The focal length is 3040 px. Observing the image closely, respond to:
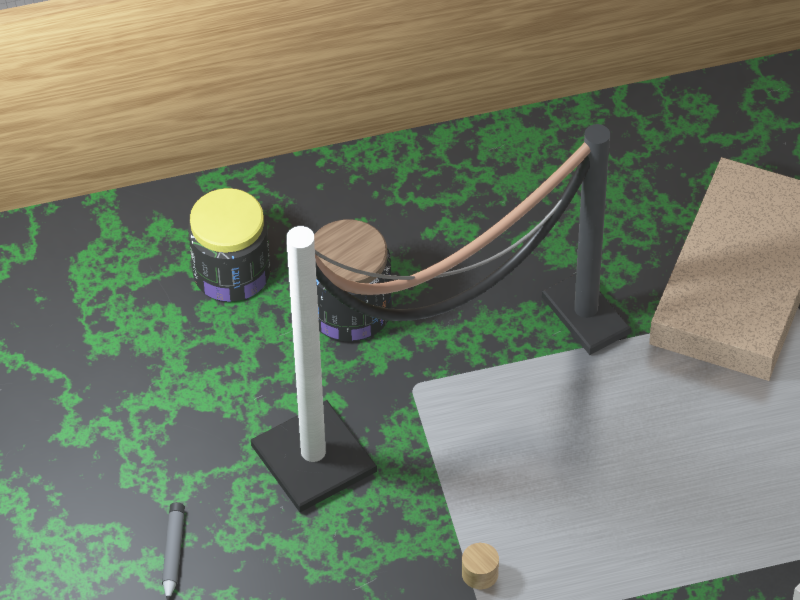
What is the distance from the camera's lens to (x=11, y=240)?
332.7 cm

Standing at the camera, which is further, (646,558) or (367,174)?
(367,174)

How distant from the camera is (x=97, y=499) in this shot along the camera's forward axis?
3125 mm

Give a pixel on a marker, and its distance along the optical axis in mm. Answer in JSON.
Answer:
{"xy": [173, 548], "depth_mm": 3071}

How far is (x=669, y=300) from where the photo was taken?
10.549 ft

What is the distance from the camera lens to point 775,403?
3.19 m

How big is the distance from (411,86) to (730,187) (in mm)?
368

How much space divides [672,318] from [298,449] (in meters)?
0.42

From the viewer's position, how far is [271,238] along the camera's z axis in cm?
332.5

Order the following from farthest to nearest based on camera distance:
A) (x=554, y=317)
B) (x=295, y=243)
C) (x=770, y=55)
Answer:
(x=770, y=55)
(x=554, y=317)
(x=295, y=243)

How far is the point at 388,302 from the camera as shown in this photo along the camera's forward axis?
3.23m

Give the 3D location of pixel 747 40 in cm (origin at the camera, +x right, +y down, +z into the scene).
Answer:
(39.3, -29.4, 344.4)

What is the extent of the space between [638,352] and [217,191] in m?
0.48

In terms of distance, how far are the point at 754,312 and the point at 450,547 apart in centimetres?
41.7

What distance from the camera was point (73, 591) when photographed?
3.06 m

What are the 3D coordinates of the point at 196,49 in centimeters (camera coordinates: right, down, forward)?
(-21.5, -26.5, 322.2)

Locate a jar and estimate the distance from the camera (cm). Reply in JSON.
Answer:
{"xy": [356, 253], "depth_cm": 317.5}

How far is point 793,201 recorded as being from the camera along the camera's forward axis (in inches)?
129.65

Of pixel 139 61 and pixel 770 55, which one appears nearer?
pixel 139 61
